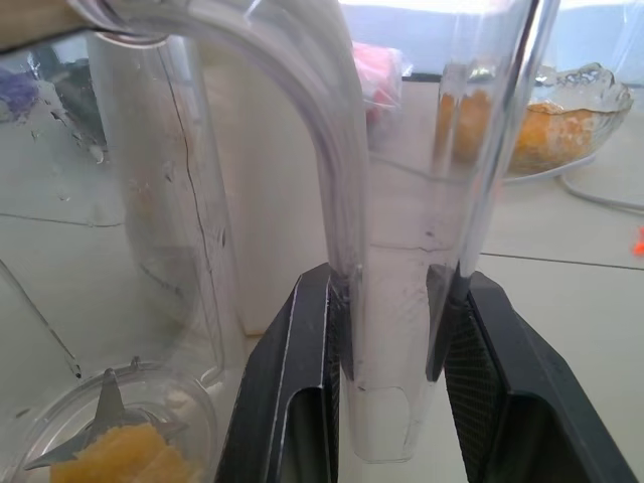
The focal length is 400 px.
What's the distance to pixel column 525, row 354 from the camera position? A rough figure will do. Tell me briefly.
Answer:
Estimated at 6 cm.
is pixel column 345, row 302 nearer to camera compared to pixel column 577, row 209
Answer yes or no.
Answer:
yes
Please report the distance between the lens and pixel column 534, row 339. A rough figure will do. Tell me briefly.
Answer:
About 7 cm from the camera.
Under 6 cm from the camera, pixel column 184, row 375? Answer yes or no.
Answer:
no
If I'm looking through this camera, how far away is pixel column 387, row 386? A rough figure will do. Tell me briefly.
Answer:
Close to 9 cm.
